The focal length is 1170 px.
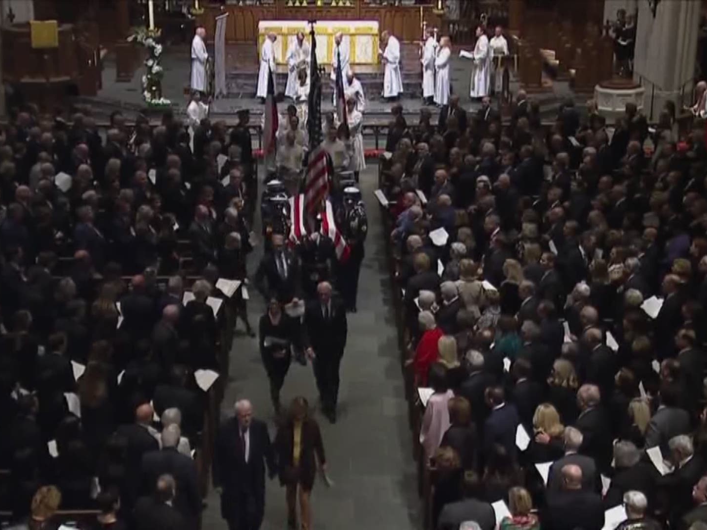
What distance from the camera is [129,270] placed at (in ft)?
45.8

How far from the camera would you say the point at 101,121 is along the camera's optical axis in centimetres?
2449

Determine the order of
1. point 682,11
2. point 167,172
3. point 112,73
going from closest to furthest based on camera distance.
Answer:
1. point 167,172
2. point 682,11
3. point 112,73

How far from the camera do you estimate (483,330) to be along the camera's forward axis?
37.3 feet

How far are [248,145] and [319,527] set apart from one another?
8510 millimetres

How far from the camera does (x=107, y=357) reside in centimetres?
1052

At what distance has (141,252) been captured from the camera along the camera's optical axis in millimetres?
13742

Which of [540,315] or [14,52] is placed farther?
[14,52]

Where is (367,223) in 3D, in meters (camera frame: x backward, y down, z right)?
(-18.66, -0.67, 0.23)

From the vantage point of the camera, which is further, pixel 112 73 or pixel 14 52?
pixel 112 73

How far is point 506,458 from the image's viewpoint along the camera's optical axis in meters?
9.36

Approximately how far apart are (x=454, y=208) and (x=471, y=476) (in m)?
6.90

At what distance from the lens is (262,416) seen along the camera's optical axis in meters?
13.2

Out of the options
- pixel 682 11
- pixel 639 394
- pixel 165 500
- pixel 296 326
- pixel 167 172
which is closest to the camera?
pixel 165 500

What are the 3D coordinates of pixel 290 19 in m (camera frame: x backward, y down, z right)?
(-28.13, -5.90, -1.52)

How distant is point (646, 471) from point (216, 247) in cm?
678

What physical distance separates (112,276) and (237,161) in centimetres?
509

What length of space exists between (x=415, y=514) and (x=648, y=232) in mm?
4639

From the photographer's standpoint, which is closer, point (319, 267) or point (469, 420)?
point (469, 420)

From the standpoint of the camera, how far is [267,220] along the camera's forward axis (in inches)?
635

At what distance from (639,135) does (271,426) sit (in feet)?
27.3

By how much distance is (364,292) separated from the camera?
16706 millimetres

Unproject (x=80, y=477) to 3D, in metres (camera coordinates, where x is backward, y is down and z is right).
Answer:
(-9.22, 1.69, -2.17)
